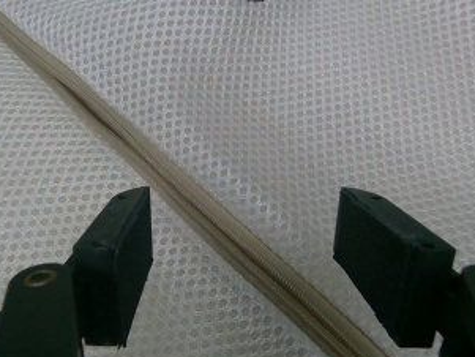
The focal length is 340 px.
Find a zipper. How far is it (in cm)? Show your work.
Position in the image: (212, 229)
Edges: (170, 206), (194, 181)
Apparent size = √((194 - 170)² + (206 - 181)²) = 35 px
True size ≈ 1.4 cm
Depth = focal length × true size / apparent size = 340 × 1.4 / 35 = 13.6 cm
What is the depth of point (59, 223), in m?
0.141
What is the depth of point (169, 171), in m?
0.146
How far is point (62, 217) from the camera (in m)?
0.142
